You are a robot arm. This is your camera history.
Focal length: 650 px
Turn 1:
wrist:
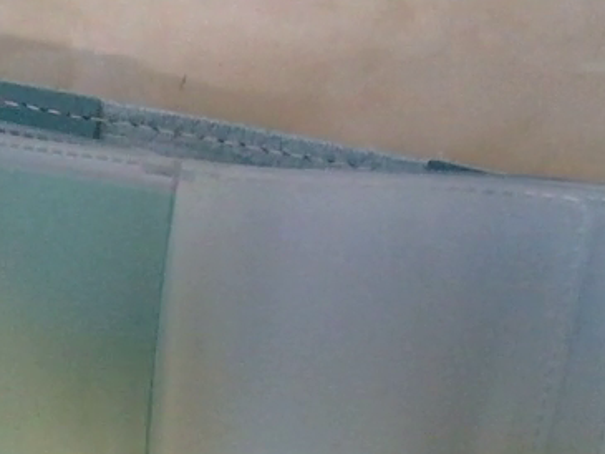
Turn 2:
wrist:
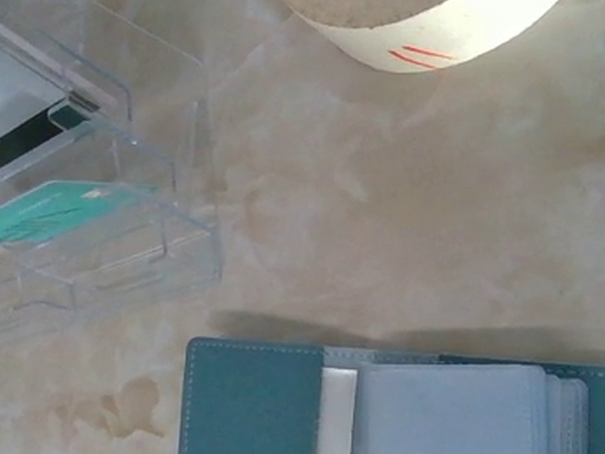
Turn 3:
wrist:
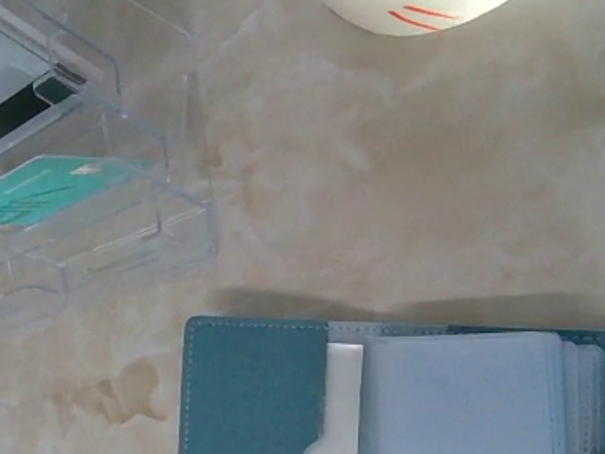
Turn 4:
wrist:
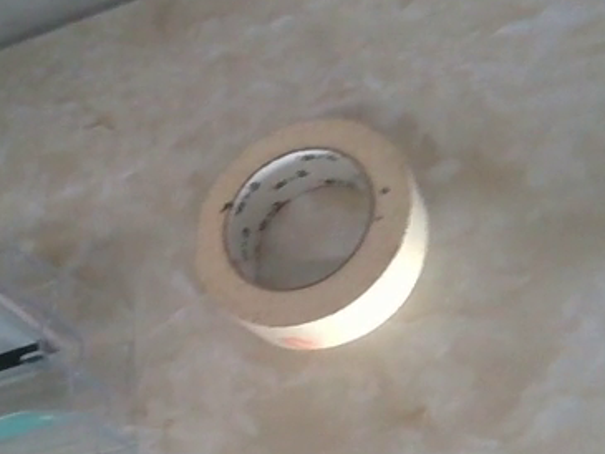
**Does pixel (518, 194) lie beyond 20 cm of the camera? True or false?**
True.

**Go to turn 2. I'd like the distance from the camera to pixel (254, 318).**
Looks like 26.1 cm.

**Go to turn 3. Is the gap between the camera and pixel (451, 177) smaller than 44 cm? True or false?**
True.

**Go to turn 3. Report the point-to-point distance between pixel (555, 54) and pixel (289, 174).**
They're about 10.1 cm apart.

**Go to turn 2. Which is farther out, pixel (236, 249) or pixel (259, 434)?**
Pixel (236, 249) is more distant.

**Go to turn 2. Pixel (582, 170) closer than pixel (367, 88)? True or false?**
True.

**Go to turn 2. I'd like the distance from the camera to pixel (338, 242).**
Roughly 24.5 cm.

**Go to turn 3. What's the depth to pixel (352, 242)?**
Around 23.3 cm.

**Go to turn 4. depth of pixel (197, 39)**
47.6 cm or so.

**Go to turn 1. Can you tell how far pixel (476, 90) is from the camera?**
The camera is 8.6 cm from pixel (476, 90).

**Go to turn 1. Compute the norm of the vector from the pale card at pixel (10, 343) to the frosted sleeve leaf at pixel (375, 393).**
roughly 5.3 cm

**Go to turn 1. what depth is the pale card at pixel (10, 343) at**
Its depth is about 9.2 cm.

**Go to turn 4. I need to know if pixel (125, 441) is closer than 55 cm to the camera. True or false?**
True.

